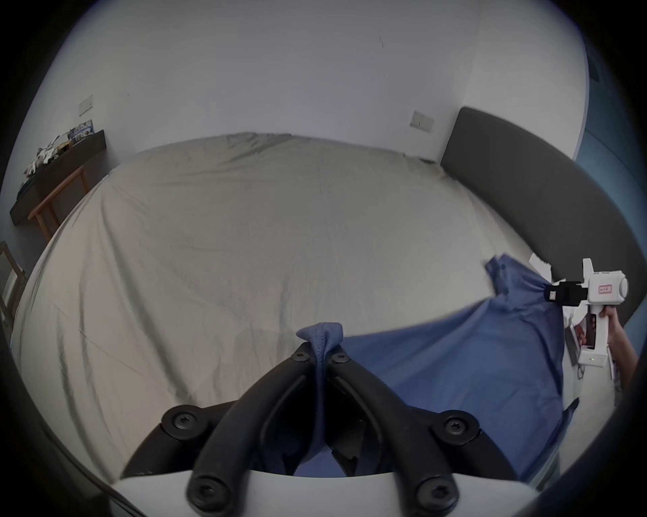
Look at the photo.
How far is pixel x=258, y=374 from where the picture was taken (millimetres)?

I'd estimate 167 mm.

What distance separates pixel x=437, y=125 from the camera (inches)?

Close to 35.9 in.

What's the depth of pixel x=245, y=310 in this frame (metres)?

Roughly 0.214 m.

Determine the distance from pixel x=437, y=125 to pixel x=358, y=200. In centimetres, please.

My estimate is 109.4 cm.

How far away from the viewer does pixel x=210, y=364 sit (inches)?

The camera is 6.3 in from pixel x=210, y=364.

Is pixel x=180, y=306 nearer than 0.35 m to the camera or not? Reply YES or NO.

YES

